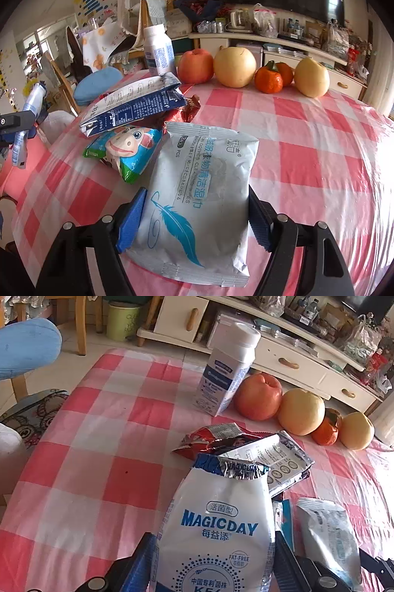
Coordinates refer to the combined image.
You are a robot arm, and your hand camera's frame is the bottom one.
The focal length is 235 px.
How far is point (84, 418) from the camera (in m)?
0.254
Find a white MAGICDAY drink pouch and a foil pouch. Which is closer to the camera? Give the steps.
White MAGICDAY drink pouch: at (214, 549), depth: about 9.1 cm
Foil pouch: at (274, 459), depth: about 24.0 cm
Comparison: 9.1 < 24.0
Closer: white MAGICDAY drink pouch
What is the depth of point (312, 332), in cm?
116.5
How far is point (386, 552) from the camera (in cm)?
30.8
